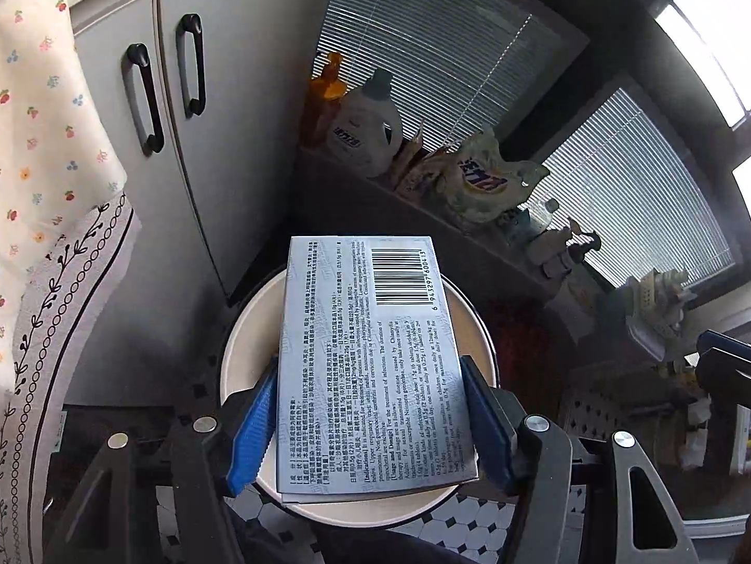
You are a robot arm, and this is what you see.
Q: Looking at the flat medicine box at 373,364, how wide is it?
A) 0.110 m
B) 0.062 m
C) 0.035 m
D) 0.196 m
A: B
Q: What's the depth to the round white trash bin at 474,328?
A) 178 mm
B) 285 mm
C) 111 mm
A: B
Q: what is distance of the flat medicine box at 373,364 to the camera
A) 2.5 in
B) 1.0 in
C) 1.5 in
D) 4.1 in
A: D
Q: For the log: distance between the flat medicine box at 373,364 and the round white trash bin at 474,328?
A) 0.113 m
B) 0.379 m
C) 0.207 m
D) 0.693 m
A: C
